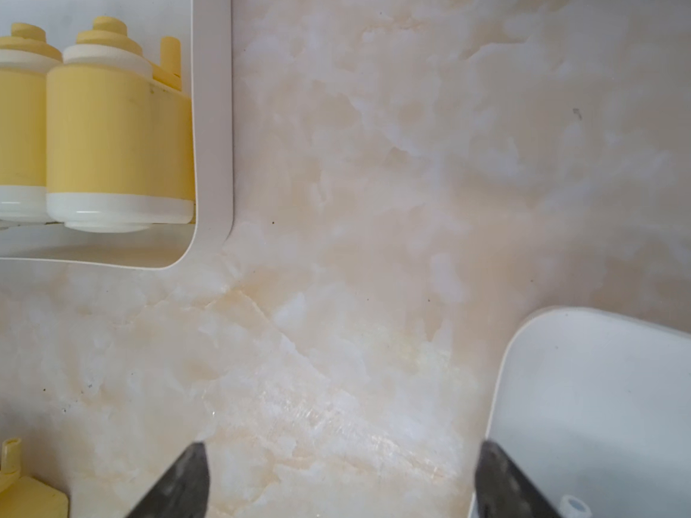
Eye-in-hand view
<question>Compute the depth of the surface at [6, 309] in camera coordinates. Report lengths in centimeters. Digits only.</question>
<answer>30.5</answer>
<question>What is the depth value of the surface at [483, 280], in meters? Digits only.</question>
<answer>0.194</answer>
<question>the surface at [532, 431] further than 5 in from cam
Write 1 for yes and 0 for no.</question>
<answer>1</answer>
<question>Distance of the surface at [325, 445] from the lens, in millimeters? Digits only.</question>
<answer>226</answer>
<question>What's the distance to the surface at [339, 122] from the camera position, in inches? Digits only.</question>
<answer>8.4</answer>
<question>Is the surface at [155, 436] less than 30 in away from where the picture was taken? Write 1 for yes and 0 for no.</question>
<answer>1</answer>
